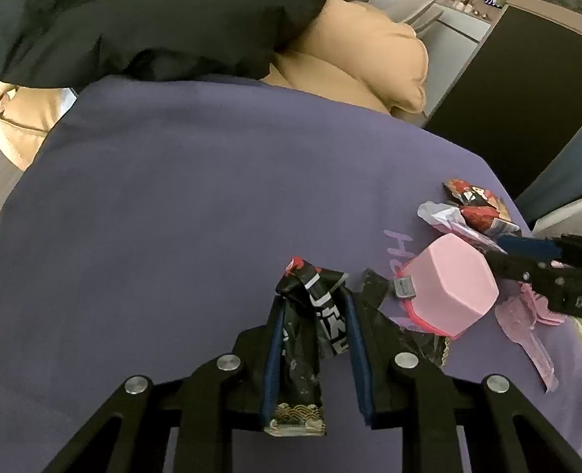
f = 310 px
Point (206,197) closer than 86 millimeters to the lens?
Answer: No.
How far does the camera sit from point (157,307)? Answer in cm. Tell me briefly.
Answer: From where the picture was taken, point (157,307) is about 13.5 centimeters away.
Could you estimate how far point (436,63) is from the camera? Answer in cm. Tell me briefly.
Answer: Point (436,63) lies at roughly 204.3 centimeters from the camera.
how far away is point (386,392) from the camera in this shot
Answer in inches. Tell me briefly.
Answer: From the viewpoint of this photo, point (386,392) is 2.6 inches away.
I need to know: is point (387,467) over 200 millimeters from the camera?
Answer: No.
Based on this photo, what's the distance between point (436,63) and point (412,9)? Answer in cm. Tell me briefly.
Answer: The direct distance between point (436,63) and point (412,9) works out to 66.9 centimeters.
